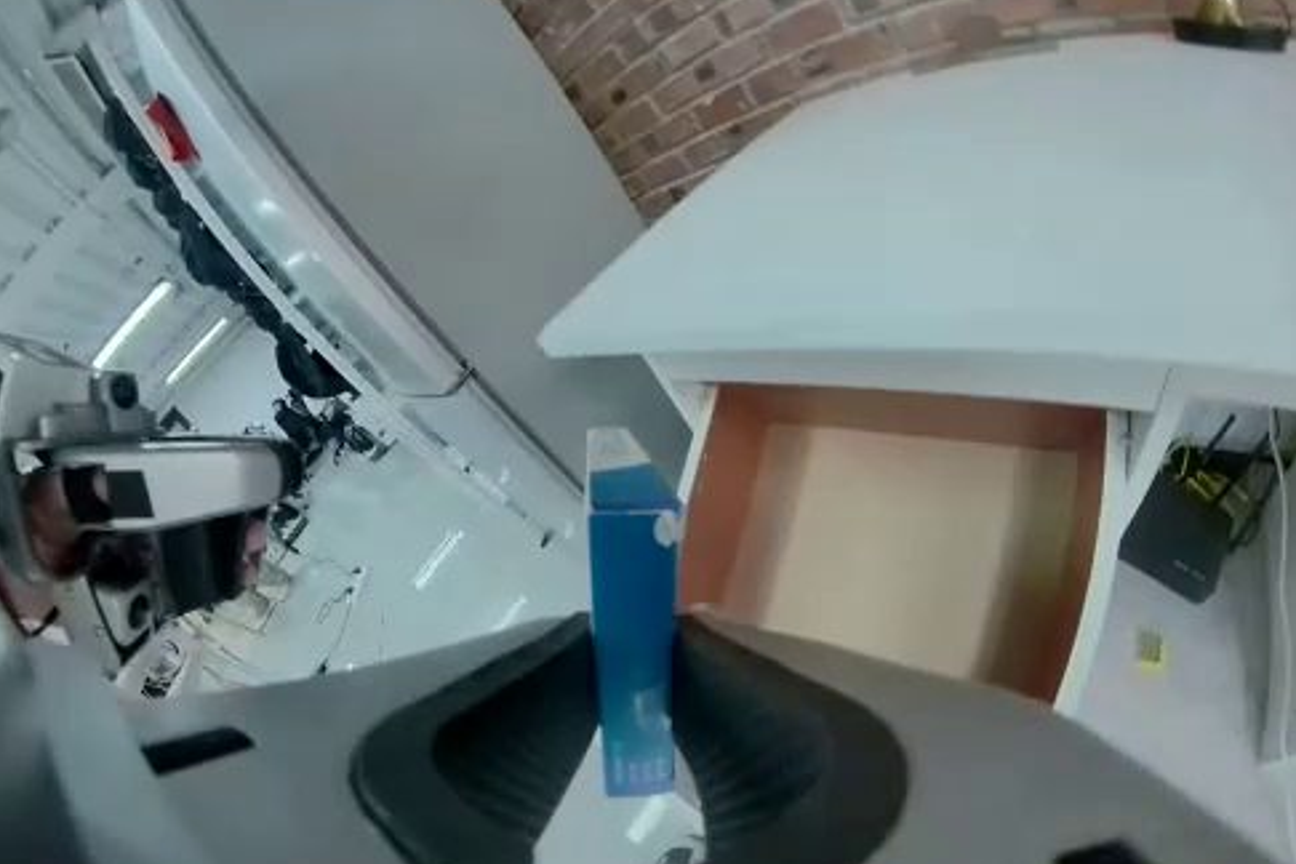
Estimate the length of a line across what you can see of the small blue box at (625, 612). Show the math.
Real size ≈ 2.1 cm
Edge pixels: (590, 612), (676, 612)
Size in pixels = 676 − 590 = 86 px
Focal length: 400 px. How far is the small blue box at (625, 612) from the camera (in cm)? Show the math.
Distance = focal length × real size ÷ size in pixels = 400 × 2.1 ÷ 86 = 9.8 cm
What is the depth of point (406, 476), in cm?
265.0
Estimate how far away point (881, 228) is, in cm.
15.3
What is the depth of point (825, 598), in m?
0.30
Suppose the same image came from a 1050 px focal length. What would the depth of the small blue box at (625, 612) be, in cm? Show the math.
Distance = focal length × real size ÷ size in pixels = 1050 × 2.1 ÷ 86 = 25.6 cm
